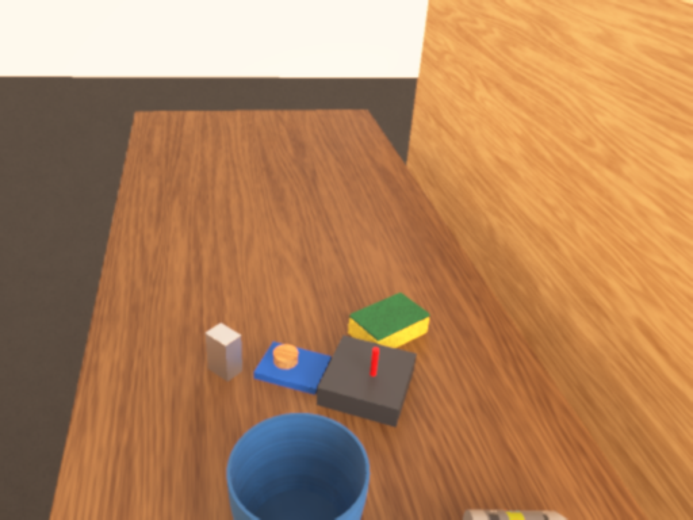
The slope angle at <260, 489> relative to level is 73°.
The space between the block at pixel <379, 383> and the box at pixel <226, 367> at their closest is 4.6 inches.
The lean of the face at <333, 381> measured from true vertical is 90°.
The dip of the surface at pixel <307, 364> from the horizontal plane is 0°.
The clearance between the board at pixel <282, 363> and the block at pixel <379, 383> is 0.3 inches.
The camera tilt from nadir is 57°.
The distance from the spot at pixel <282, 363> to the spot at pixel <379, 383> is 5.4 inches.
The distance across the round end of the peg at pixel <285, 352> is 1.3 inches.
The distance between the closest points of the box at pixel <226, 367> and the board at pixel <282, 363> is 0.8 inches.
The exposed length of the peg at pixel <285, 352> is 0.6 inches.
